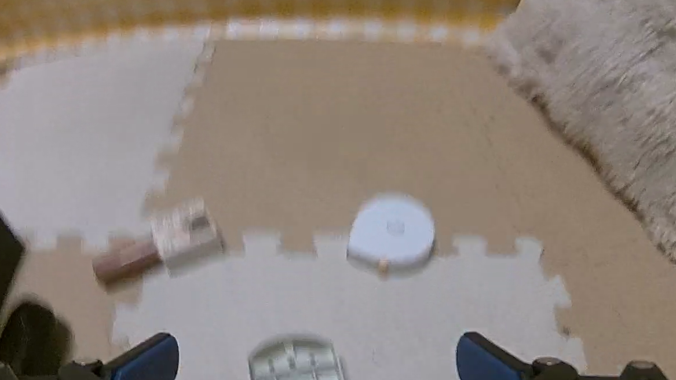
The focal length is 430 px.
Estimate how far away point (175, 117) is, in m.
0.364
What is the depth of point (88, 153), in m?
0.338
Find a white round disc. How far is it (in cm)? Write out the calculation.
Position in the image: (393, 228)
Opposite edges: (353, 223), (433, 239)
Span in the image = √((433 − 353)² + (239 − 223)²) = 82 px
Physical span ≈ 5.2 cm
Depth = focal length × physical span / span in the image = 430 × 5.2 / 82 = 27.3 cm
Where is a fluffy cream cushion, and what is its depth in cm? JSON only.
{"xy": [645, 40], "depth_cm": 24.3}
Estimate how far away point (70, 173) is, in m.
0.323
